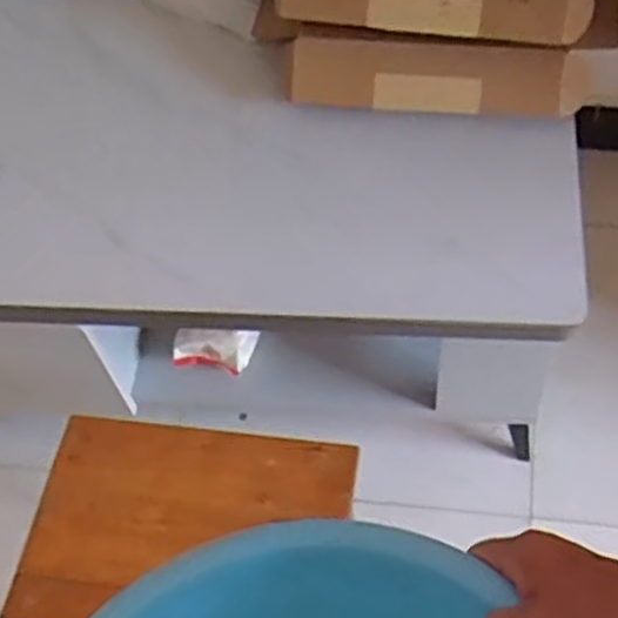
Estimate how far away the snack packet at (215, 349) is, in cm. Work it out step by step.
Edge pixels: (172, 348), (254, 351)
Physical span ≈ 12.0 cm
Apparent span = √((254 - 172)² + (351 - 348)²) = 82 px
Focal length ≈ 860 px
Distance from the camera = focal length × physical span / apparent span = 860 × 12.0 / 82 = 125.9 cm
